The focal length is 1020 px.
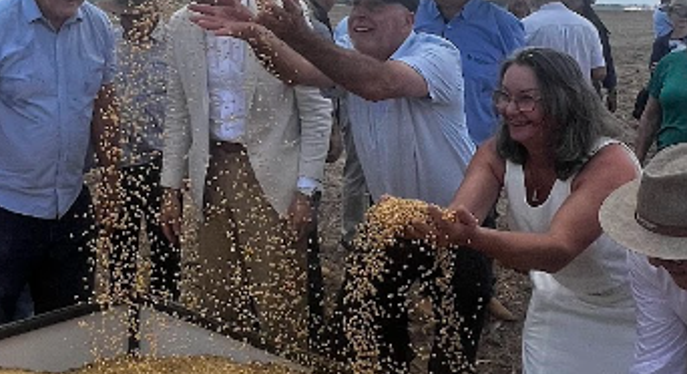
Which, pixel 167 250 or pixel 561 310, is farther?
pixel 167 250

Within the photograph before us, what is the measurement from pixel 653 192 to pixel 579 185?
646 mm

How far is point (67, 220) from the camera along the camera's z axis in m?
3.64

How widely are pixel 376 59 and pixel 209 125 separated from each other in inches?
30.1

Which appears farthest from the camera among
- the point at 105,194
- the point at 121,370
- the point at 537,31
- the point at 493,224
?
the point at 537,31

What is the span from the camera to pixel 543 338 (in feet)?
10.4

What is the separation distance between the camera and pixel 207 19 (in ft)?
9.92

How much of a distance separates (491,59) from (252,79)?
123cm

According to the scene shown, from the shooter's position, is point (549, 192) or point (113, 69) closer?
point (549, 192)

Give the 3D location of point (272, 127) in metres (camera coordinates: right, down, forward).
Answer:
(-0.27, -0.22, 3.83)

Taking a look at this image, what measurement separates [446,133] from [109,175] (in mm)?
1203

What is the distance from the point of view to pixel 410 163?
3572 millimetres

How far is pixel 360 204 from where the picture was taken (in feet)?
14.6

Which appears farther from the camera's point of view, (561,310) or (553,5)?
(553,5)

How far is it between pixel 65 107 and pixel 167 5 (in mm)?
535

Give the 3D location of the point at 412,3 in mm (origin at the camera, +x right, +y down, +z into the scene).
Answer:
(238, -638, 3609)

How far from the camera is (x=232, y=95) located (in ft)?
12.5

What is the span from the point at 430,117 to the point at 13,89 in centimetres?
143

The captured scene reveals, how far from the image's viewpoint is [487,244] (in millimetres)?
2855

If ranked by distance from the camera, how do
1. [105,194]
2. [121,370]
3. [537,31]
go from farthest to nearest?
[537,31] > [105,194] > [121,370]

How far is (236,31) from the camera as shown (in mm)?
3035

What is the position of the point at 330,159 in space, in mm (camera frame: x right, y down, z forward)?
(-73, -148, 5606)

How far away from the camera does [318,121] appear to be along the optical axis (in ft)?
12.7
